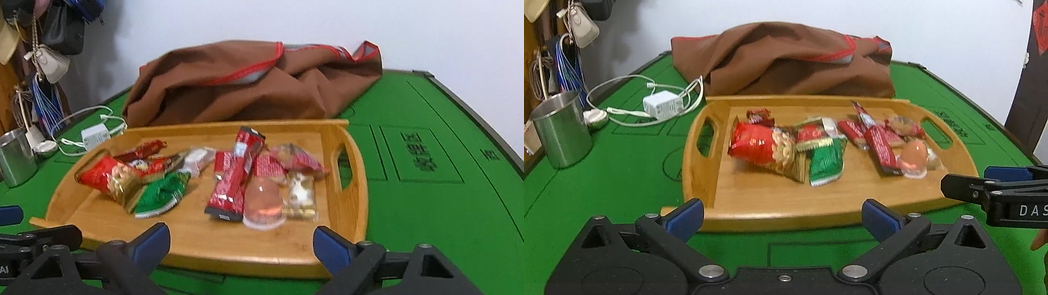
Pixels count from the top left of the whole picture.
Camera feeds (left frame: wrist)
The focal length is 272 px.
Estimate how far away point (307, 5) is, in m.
0.70
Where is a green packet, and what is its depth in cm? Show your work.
Location: (158, 194)
Edges: (154, 180), (170, 209)
Size in pixels = sqrt((170 - 154)**2 + (209 - 180)**2) = 33 px
Actual size ~ 3.5 cm
Distance = focal length * actual size / size in pixels = 272 * 3.5 / 33 = 28.8 cm
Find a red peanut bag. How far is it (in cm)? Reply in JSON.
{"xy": [107, 179], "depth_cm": 28.6}
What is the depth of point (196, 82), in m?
0.40
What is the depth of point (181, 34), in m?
0.84
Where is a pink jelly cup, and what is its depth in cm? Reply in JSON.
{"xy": [264, 204], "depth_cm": 23.9}
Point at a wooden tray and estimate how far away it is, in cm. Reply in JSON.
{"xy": [209, 250], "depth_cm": 20.2}
